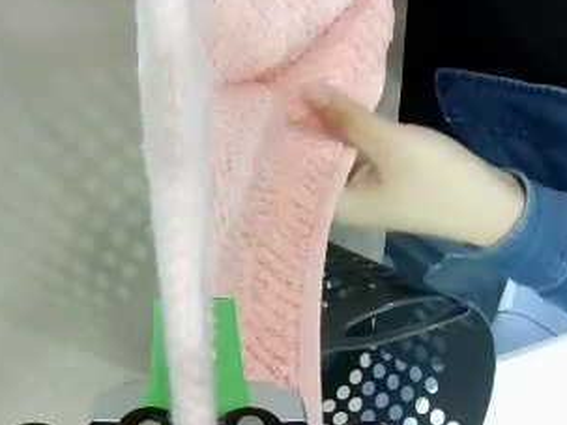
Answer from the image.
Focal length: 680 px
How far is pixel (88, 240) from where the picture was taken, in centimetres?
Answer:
~55 centimetres
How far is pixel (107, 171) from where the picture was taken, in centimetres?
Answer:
~53 centimetres
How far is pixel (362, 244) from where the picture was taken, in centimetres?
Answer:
~68 centimetres
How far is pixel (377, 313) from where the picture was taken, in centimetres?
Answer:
~44 centimetres
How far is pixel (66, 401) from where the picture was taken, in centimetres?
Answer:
~59 centimetres
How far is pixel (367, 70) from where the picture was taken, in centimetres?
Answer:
~45 centimetres
